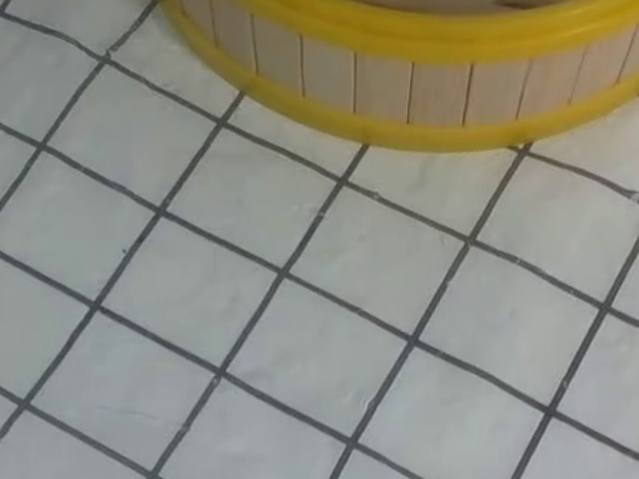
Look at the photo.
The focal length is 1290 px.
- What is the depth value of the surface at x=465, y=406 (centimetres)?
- 40.5 cm
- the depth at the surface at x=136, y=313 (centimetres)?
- 42.2 cm
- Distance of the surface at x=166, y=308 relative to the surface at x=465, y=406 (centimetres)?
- 10.2 cm
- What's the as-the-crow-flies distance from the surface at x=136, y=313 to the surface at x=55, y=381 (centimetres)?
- 3.4 cm
